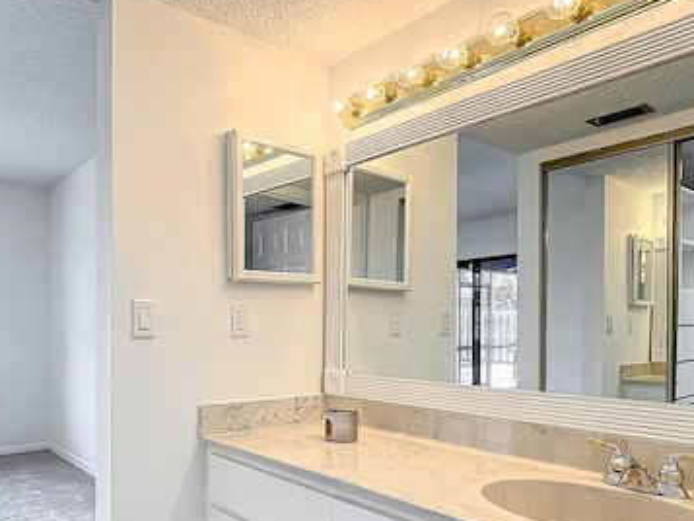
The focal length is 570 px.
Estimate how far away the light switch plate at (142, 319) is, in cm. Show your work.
Opposite edges: (142, 299), (142, 339)
Physical size: about 12.8 cm
Size in the image = 339 - 299 = 40 px
Distance = focal length * physical size / size in the image = 570 * 12.8 / 40 = 182.4 cm
